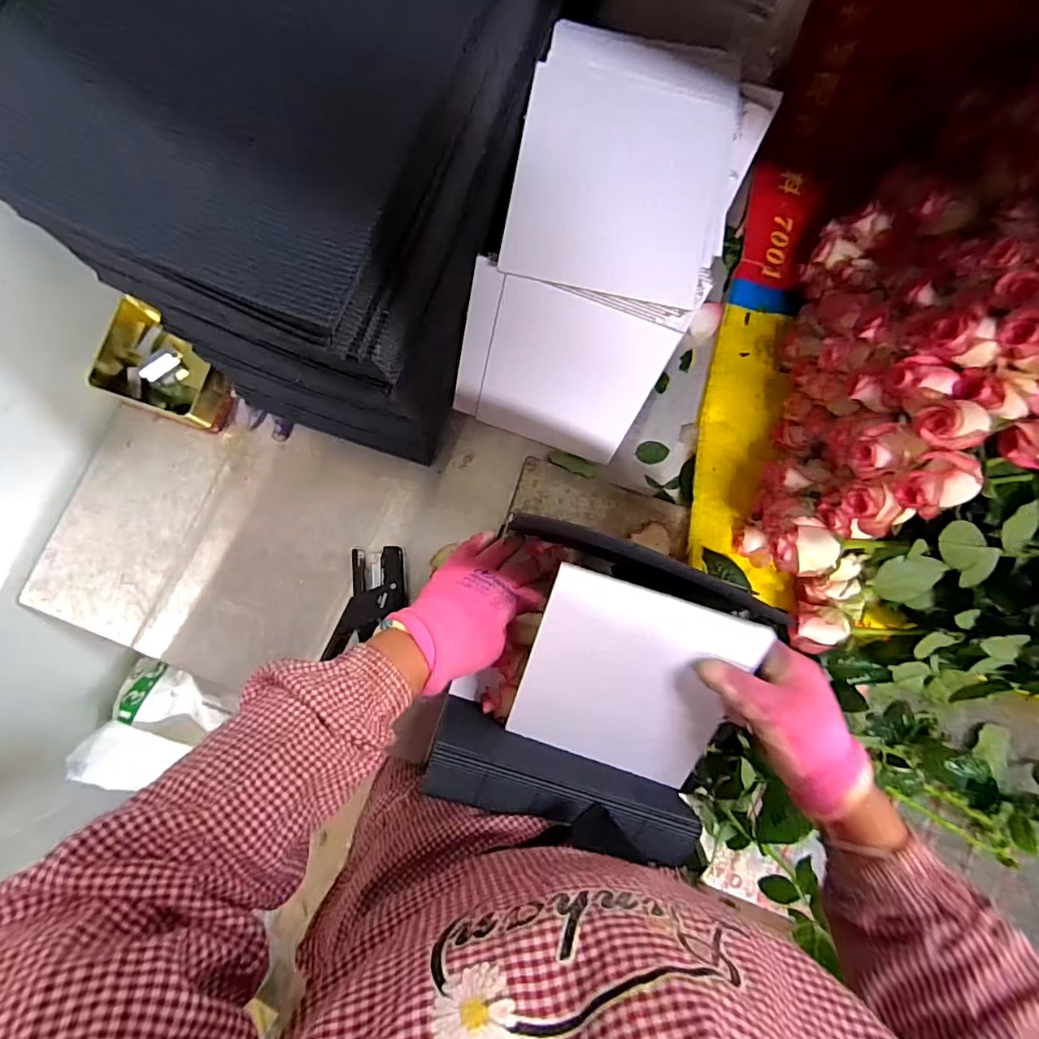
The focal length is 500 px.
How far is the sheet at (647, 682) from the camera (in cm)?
40.5
